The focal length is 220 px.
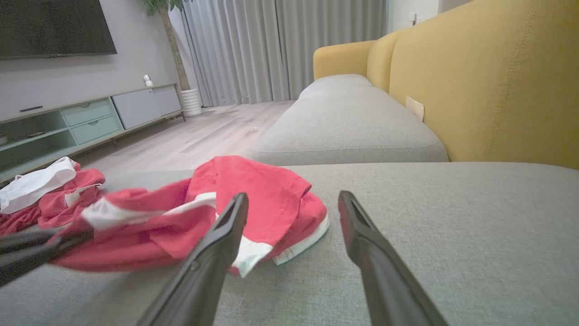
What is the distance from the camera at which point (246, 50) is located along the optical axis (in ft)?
11.439

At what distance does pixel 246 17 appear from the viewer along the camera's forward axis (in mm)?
3265

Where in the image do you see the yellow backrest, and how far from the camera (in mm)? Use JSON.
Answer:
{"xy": [498, 82], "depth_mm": 430}

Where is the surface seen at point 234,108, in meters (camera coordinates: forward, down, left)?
(3.578, -1.167, 0.895)

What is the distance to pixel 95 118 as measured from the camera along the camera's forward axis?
1882mm

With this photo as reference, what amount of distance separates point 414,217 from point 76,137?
7.954 feet

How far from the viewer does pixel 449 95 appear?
1.999 feet

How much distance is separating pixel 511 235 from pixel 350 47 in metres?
2.774

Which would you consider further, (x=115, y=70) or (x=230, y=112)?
(x=230, y=112)

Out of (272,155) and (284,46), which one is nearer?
(272,155)

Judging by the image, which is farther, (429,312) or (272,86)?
(272,86)

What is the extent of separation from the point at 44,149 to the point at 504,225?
2.550 metres

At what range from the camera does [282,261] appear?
214mm

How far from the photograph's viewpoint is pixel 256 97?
381.3cm

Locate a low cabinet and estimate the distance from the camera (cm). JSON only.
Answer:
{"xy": [91, 118], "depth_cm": 184.8}

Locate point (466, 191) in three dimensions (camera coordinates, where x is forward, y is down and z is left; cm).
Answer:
(29.1, 1.4, -23.5)

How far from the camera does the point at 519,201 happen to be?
0.261m

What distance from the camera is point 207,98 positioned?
398.3 centimetres

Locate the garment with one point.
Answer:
(253,194)

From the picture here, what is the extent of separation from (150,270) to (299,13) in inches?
151.20
